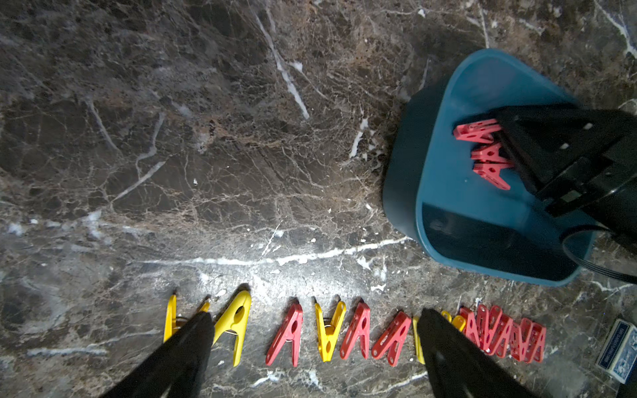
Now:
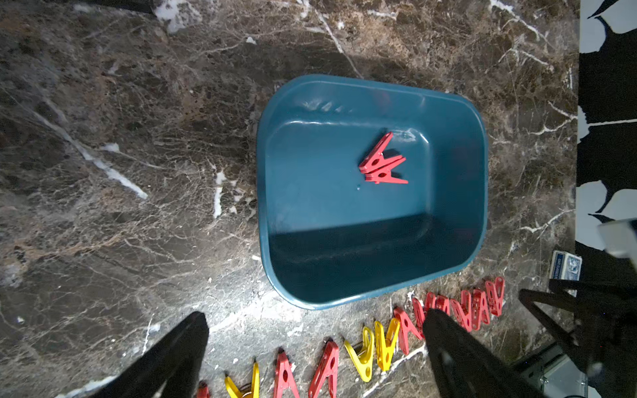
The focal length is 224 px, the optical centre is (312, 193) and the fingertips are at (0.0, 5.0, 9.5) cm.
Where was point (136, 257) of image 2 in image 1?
[285, 166]
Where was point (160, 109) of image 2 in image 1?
[340, 47]
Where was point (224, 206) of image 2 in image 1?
[359, 150]
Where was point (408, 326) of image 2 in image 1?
[472, 328]
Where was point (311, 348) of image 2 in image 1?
[385, 311]
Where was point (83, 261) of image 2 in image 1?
[249, 152]
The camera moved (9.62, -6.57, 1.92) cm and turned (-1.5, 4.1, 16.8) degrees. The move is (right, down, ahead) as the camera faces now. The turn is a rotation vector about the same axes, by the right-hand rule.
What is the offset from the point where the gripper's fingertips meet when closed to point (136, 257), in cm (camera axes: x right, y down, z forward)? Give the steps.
Match in image 1: (285, 166)
Lens distortion: small
With the camera's turn undone = (285, 166) rotated by (1.5, -4.1, -16.8) degrees = (261, 171)
Parallax in x = 261 - 136 = 125 px
Pixels from centre = 261 - 312 = -51 px
Depth = (focal length * move right - pixels from centre * move ahead) / parallax = (224 * 9.62 - (-51) * 1.92) / 125 = (2154.88 - (-97.92)) / 125 = 2252.8 / 125 = 18.0 cm
Right of the camera ≈ -14.2 cm
Down from the camera ≈ 4.8 cm
Offset = (right, down, depth) - fingertips = (-14.2, 4.8, 18.0) - (0.0, 5.0, 9.5) = (-14.2, -0.2, 8.5) cm
Between the fingers? no
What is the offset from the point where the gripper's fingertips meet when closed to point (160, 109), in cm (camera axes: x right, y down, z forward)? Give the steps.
Match in image 1: (340, 47)
Lens distortion: small
With the camera's turn undone = (340, 47) rotated by (1.5, -4.1, -16.8) degrees = (279, 39)
Parallax in x = 279 - 160 = 119 px
Pixels from centre = 279 - 312 = -33 px
Depth = (focal length * move right - pixels from centre * move ahead) / parallax = (224 * 9.62 - (-33) * 1.92) / 119 = (2154.88 - (-63.36)) / 119 = 2218.24 / 119 = 18.6 cm
Right of the camera ≈ -12.7 cm
Down from the camera ≈ -6.5 cm
Offset = (right, down, depth) - fingertips = (-12.7, -6.5, 18.6) - (0.0, 5.0, 9.5) = (-12.7, -11.5, 9.1) cm
Between the fingers? no
